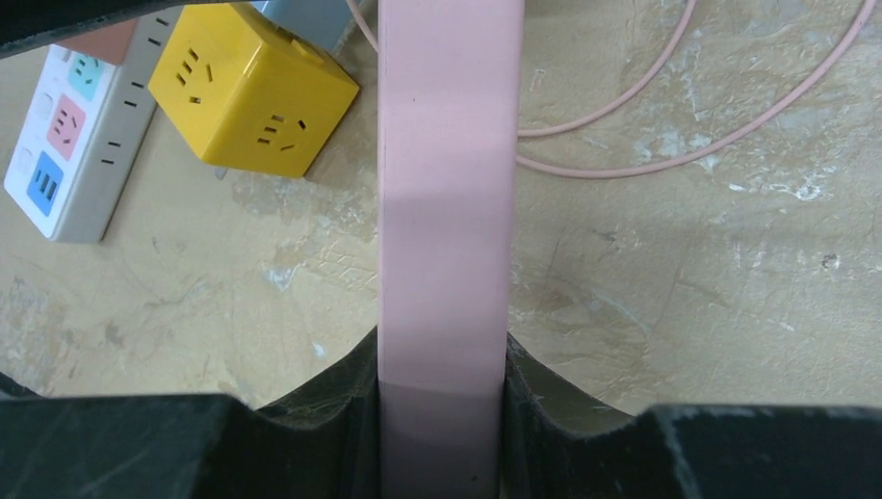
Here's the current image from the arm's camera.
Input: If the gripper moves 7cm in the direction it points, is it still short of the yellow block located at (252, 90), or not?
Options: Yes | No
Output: Yes
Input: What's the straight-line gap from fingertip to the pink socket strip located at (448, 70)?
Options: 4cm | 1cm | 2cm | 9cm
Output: 9cm
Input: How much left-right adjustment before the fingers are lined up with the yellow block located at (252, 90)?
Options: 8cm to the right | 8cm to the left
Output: 8cm to the left
